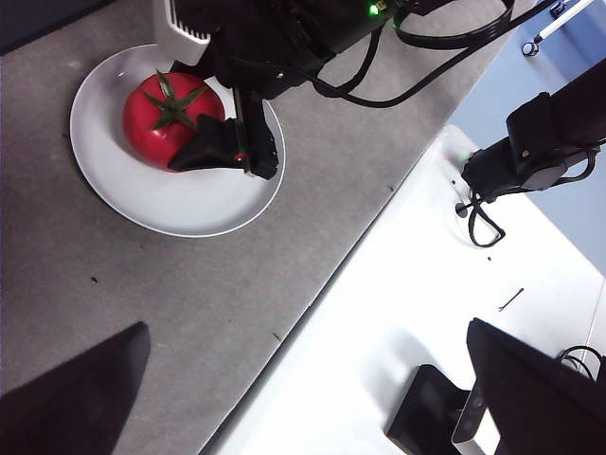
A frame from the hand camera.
**Please report the distance between the fingertips and the tomato @ [171, 118]. (in mm) Tell me briefly.**
approx 272 mm

**What forward advance puts the fingertips level with the plate @ [190, 203] in mm? Tell me briefly.**
264 mm.

**Measure the sideways offset of the plate @ [190, 203] from the jaws. (in mm) Tell me briefly.**
Roughly 108 mm left.

